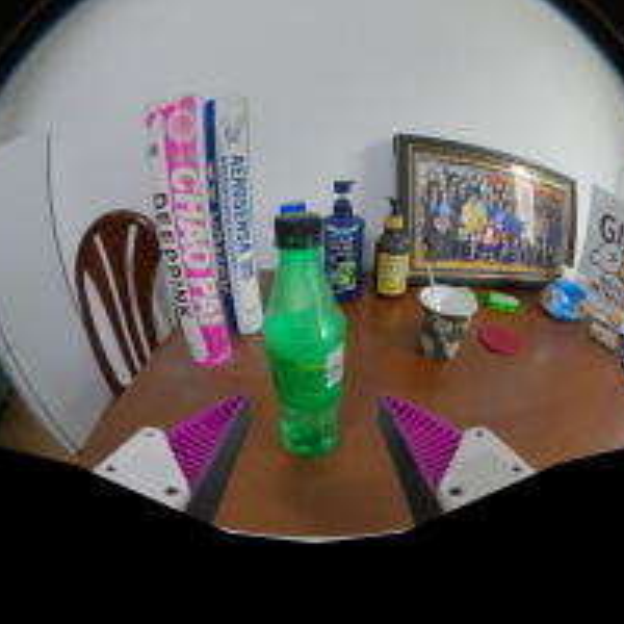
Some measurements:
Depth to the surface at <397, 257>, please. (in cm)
51.1cm.

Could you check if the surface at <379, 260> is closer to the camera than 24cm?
No.

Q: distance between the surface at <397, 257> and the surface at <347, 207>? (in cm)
13.8cm.

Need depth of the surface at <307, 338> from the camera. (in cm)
18.2cm.

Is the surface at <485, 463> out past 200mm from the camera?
No.

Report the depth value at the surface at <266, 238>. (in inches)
27.1in.

